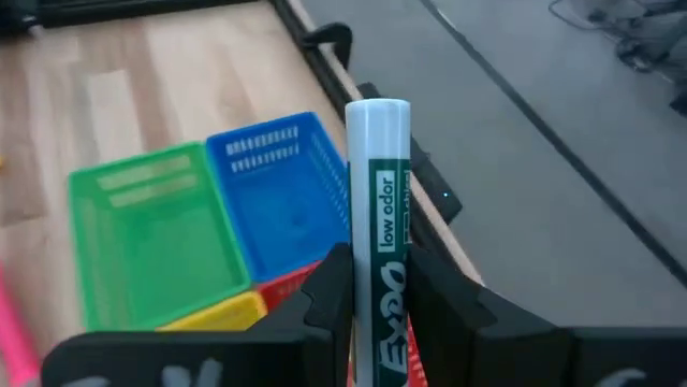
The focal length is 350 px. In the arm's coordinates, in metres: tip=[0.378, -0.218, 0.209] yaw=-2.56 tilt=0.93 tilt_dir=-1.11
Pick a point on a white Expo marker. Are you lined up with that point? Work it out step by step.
White Expo marker: at (378, 117)
Where the gripper would land if lowered straight down: (377, 254)
Error right in the image ≈ -0.007 m
Error up in the image ≈ 0.022 m
Image right, in the arm's axes = (cos(yaw), sin(yaw)) = (cos(-2.56), sin(-2.56)) = (-0.836, -0.549)
Image up, in the arm's axes = (-sin(yaw), cos(yaw)) = (0.549, -0.836)
Move = error right × image right + error up × image up = -0.007 × (-0.836, -0.549) + 0.022 × (0.549, -0.836) = (0.018, -0.015) m
New position = tip + move = (0.378, -0.218) + (0.018, -0.015) = (0.396, -0.233) m
Length of the move = √(0.018² + (-0.015)²) = 0.023 m
Lined up (within 0.02 m)? 0.023 ≥ 0.02, so no
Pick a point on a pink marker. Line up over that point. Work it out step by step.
Pink marker: at (23, 364)
Where the gripper would land if lowered straight down: (377, 254)
Error right in the image ≈ -0.215 m
Error up in the image ≈ -0.014 m
Image right, in the arm's axes = (cos(yaw), sin(yaw)) = (cos(-2.56), sin(-2.56)) = (-0.836, -0.549)
Image up, in the arm's axes = (-sin(yaw), cos(yaw)) = (0.549, -0.836)
Move = error right × image right + error up × image up = -0.215 × (-0.836, -0.549) + (-0.014) × (0.549, -0.836) = (0.172, 0.130) m
New position = tip + move = (0.378, -0.218) + (0.172, 0.130) = (0.550, -0.088) m
Length of the move = √(0.172² + 0.130²) = 0.216 m
Lined up before the move (within 0.02 m)? 0.216 ≥ 0.02, so no
